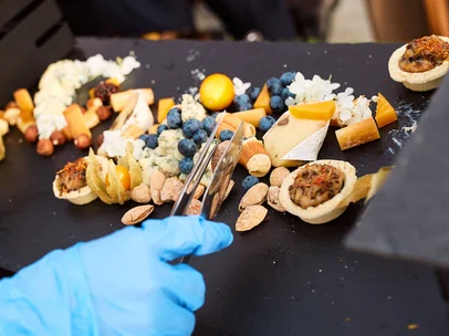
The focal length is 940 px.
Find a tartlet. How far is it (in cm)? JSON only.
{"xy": [319, 190], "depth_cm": 58.7}
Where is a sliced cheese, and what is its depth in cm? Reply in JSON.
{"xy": [295, 139], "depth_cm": 63.7}
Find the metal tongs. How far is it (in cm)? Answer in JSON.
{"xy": [180, 210], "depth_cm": 58.4}
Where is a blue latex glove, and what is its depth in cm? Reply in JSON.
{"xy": [94, 314], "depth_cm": 54.0}
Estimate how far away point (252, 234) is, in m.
0.61
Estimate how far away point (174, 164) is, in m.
0.66
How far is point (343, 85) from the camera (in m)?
0.68
